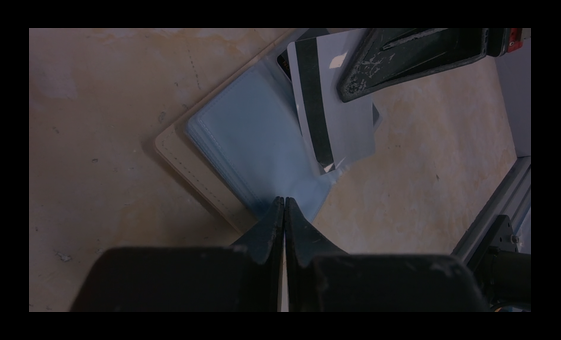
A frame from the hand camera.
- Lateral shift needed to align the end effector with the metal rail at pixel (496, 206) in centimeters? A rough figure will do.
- Right: 31 centimeters.
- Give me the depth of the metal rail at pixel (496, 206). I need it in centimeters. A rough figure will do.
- 37 centimeters.
